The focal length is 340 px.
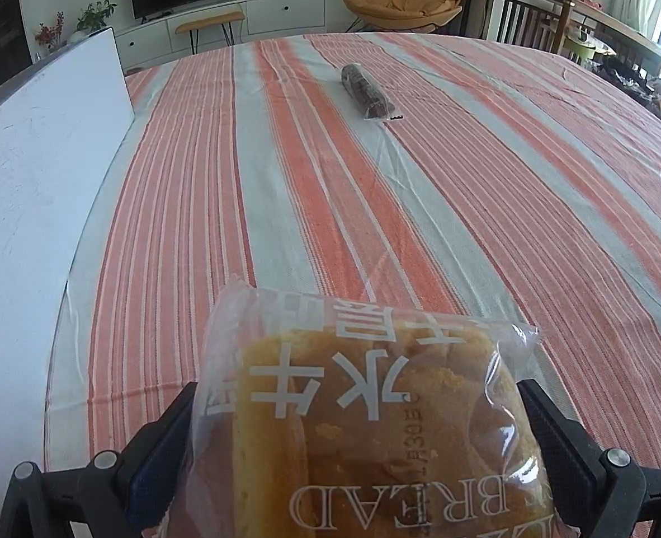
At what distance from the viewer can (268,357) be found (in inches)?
3.20

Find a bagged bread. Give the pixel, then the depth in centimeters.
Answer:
(369, 460), 6.4 centimeters

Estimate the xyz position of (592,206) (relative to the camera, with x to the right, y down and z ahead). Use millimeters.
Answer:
(174, -45, 180)

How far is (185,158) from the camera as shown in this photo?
0.702 feet

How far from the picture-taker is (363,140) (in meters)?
0.218

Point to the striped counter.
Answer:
(521, 180)

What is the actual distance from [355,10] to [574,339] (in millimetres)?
2049

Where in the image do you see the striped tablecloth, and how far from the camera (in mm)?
(409, 191), 182 mm

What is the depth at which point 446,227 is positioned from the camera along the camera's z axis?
0.164 m

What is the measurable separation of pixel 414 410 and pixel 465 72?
39.4 centimetres

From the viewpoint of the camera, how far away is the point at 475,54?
40.3 cm

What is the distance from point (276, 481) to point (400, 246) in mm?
118

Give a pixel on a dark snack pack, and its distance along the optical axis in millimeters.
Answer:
(366,91), 248 millimeters

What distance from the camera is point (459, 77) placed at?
1.046 ft

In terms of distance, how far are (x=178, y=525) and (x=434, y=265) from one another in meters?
0.144

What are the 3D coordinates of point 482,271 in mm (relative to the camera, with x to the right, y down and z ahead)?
(69, 1, 146)

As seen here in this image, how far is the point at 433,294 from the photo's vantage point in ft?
0.454

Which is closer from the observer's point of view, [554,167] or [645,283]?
[645,283]

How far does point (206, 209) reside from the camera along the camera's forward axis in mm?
177

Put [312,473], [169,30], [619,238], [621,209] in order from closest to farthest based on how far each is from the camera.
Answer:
[312,473] → [619,238] → [621,209] → [169,30]

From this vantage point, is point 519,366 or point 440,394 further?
point 519,366
